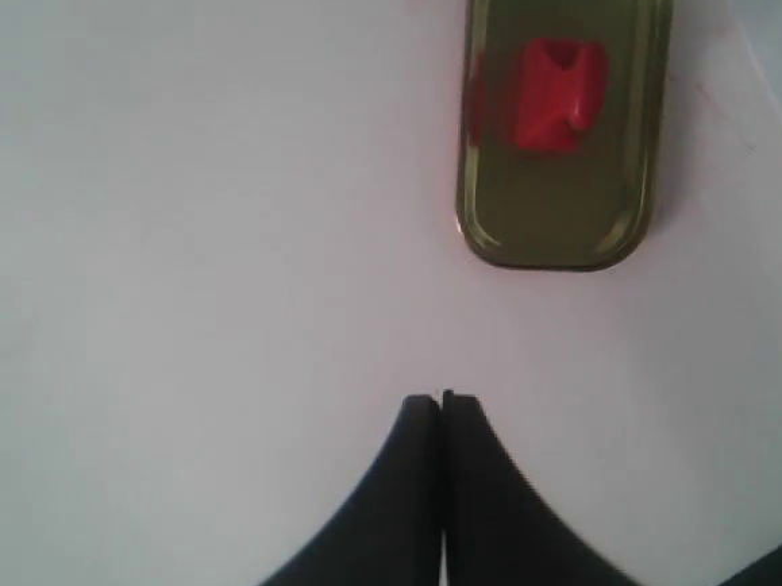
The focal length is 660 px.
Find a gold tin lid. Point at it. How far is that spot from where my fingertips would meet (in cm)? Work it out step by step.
Where the fingertips would meet: pixel (438, 444), depth ≈ 12.0 cm
Gold tin lid: pixel (554, 209), depth ≈ 28.3 cm
Forward = object depth - fingertip depth = 28.3 - 12.0 = 16.3 cm
Right of the fingertips ≈ 5.1 cm
Down from the fingertips ≈ -5.6 cm
Total distance = √(forward² + right² + down²) = √(16.3² + 5.1² + (-5.6)²) = 18.0 cm
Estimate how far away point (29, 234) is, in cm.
24.9
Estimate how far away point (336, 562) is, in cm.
6.9
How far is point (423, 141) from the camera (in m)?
0.272
